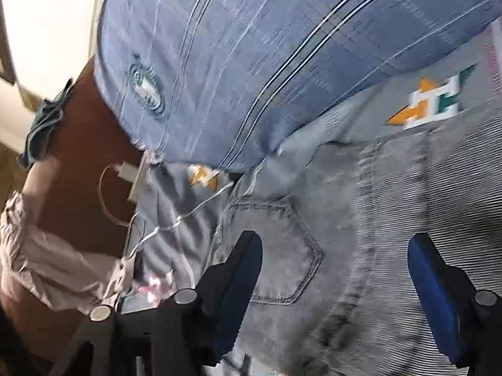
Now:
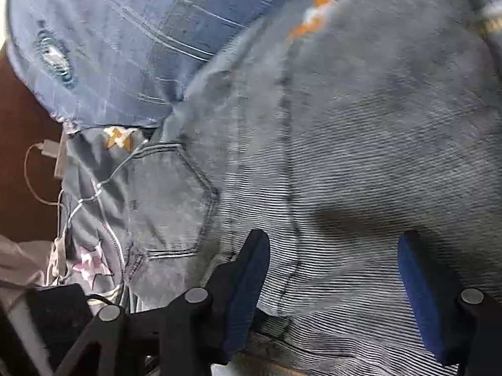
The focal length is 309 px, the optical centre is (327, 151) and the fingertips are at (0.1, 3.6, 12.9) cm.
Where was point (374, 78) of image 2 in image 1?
[498, 182]
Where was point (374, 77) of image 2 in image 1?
[498, 181]
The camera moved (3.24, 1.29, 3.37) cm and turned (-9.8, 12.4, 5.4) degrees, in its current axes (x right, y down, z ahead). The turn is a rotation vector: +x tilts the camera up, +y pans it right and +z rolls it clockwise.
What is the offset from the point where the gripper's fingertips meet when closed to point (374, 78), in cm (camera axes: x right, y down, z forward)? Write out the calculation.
Match in image 1: (498, 182)
Lens distortion: too large to triangulate
Depth by eye ≈ 14.6 cm
Right of the camera = (x - centre x) * depth / focal length = (374 - 327) * 14.6 / 309 = 2.2 cm
Down from the camera = (y - centre y) * depth / focal length = (78 - 151) * 14.6 / 309 = -3.4 cm
From the fingertips = (right, down, depth) - fingertips = (2.2, -3.4, 14.6) - (0.1, 3.6, 12.9) = (2.1, -7.0, 1.7) cm
Between the fingers? no
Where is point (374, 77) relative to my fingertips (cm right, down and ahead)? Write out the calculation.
Match in image 1: (498, 181)
Lens distortion: too large to triangulate
Depth by eye ≈ 14.6 cm
Right of the camera = (x - centre x) * depth / focal length = (374 - 327) * 14.6 / 309 = 2.2 cm
Down from the camera = (y - centre y) * depth / focal length = (77 - 151) * 14.6 / 309 = -3.5 cm
From the fingertips = (right, down, depth) - fingertips = (2.2, -3.5, 14.6) - (0.1, 3.6, 12.9) = (2.1, -7.1, 1.7) cm
Between the fingers? no
